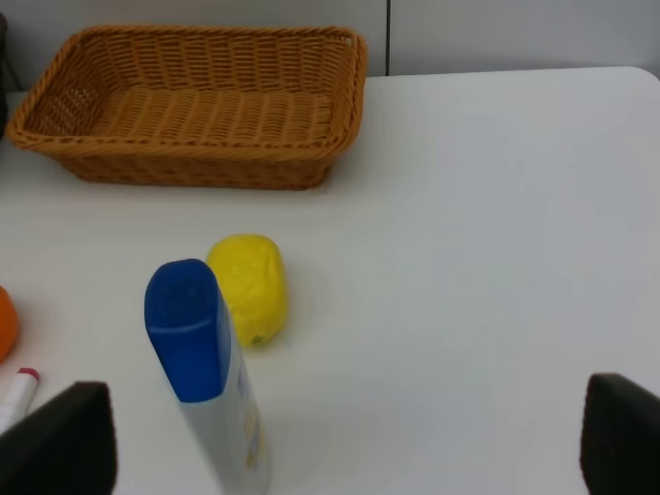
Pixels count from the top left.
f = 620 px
Horizontally speaking, is the lemon right of the tool tip? Return JSON.
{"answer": false}
The blue-capped bottle sideways from the fingers: how far, in cm? Return JSON. Use signs: + is right.
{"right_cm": -6.0}
How much farther forward along the gripper's pointing direction is the lemon than the fingertips, in cm? Return JSON.
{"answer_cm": 29.2}
